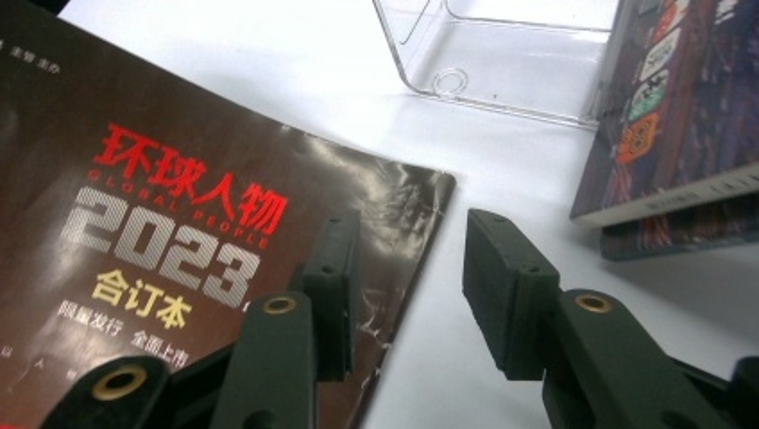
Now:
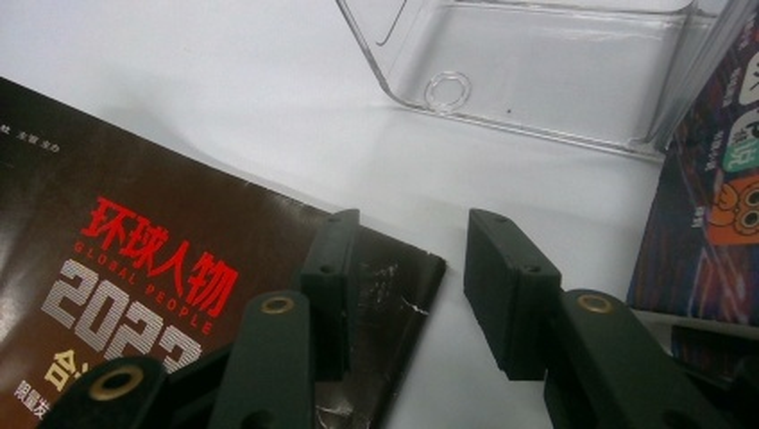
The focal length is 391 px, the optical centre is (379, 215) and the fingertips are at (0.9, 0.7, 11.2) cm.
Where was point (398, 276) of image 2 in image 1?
[419, 193]
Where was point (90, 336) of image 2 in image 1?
[136, 257]
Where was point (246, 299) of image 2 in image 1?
[297, 220]
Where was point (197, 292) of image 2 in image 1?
[250, 215]
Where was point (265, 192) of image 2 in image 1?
[303, 134]
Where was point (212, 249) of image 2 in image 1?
[258, 180]
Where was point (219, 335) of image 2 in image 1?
[274, 248]
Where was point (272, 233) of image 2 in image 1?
[315, 167]
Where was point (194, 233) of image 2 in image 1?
[235, 166]
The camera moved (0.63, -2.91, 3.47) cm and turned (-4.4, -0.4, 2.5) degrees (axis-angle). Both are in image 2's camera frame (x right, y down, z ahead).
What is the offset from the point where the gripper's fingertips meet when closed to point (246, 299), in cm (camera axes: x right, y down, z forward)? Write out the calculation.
Match in image 1: (297, 220)
Lens distortion: small
With the camera's turn undone = (297, 220) rotated by (4.4, 0.4, -2.5) degrees = (299, 193)
Parallax in y = 193 - 299 = -106 px
Pixels from centre = 193 - 215 = -22 px
Depth = (focal length · move down - pixels from centre · move ahead) / parallax = (391 · (-2.91) - (-22) · 3.47) / (-106) = (-1137.81 - (-76.34)) / (-106) = -1061.47 / (-106) = 10.0 cm
Right of the camera = (x - centre x) · depth / focal length = (246 - 379) · 10.0 / 391 = -3.4 cm
Down from the camera = (y - centre y) · depth / focal length = (299 - 215) · 10.0 / 391 = 2.1 cm
Offset = (right, down, depth) - fingertips = (-3.4, 2.1, 10.0) - (0.9, 0.7, 11.2) = (-4.3, 1.4, -1.2) cm
Would the fingertips close on that exact spot? maybe
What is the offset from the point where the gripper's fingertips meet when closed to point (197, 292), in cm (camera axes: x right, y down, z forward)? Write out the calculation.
Match in image 1: (250, 215)
Lens distortion: small
With the camera's turn undone = (250, 215) rotated by (4.4, 0.4, -2.5) degrees = (252, 191)
Parallax in y = 191 - 292 = -101 px
Pixels from centre = 191 - 215 = -24 px
Depth = (focal length · move down - pixels from centre · move ahead) / parallax = (391 · (-2.91) - (-24) · 3.47) / (-101) = (-1137.81 - (-83.28)) / (-101) = -1054.53 / (-101) = 10.4 cm
Right of the camera = (x - centre x) · depth / focal length = (197 - 379) · 10.4 / 391 = -4.8 cm
Down from the camera = (y - centre y) · depth / focal length = (292 - 215) · 10.4 / 391 = 2.0 cm
Offset = (right, down, depth) - fingertips = (-4.8, 2.0, 10.4) - (0.9, 0.7, 11.2) = (-5.7, 1.3, -0.8) cm
Would the fingertips close on that exact spot? no
